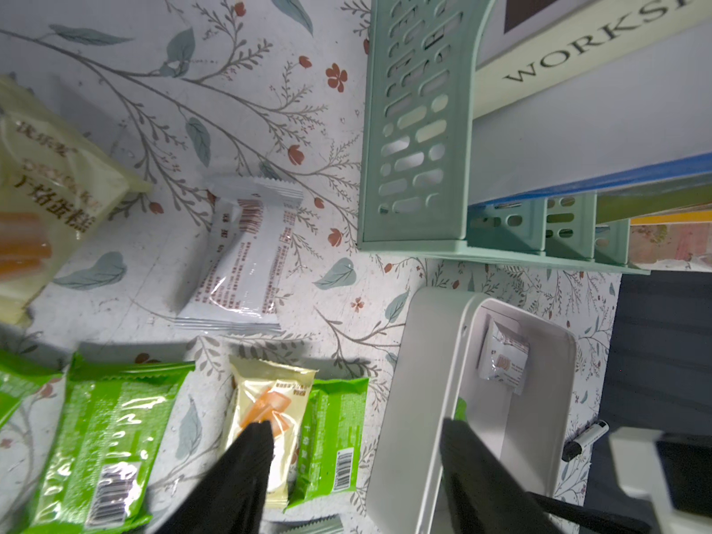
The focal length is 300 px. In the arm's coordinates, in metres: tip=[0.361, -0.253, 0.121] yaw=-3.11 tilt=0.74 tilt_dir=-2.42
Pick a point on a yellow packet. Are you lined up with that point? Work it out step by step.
Yellow packet: at (269, 406)
Where the gripper would land if it went straight down: (256, 356)
Offset right in the picture ≈ 0.003 m
Offset up in the picture ≈ -0.025 m
Picture right, in the arm's axes = (cos(yaw), sin(yaw)) = (cos(-3.11), sin(-3.11)) = (-1.000, -0.032)
Picture up, in the arm's axes = (-sin(yaw), cos(yaw)) = (0.032, -1.000)
Move = offset right × picture right + offset up × picture up = 0.003 × (-1.000, -0.032) + (-0.025) × (0.032, -1.000) = (-0.004, 0.025) m
New position = tip + move = (0.361, -0.253) + (-0.004, 0.025) = (0.357, -0.228) m
Length of the move = √((-0.004)² + 0.025²) = 0.025 m
Lined up (within 0.02 m)? 0.025 ≥ 0.02, so no
